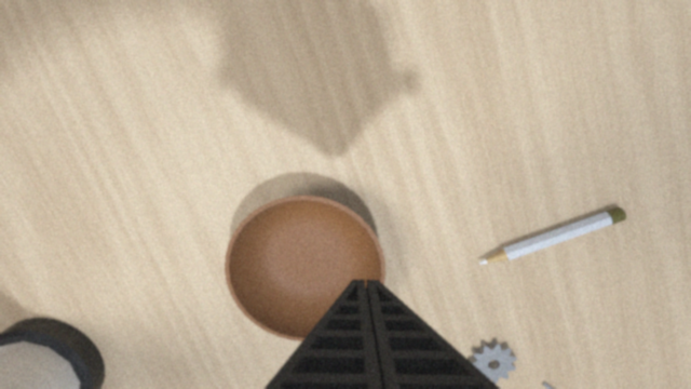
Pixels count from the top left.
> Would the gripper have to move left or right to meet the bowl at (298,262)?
Left.
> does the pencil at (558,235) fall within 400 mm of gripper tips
Yes
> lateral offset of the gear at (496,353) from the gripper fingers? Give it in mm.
It comes to 114 mm right.
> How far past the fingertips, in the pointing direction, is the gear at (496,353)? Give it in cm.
About 13.4 cm.
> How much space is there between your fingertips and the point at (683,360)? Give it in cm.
It's 33.2 cm.
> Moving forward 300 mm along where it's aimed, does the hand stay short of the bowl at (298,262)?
No
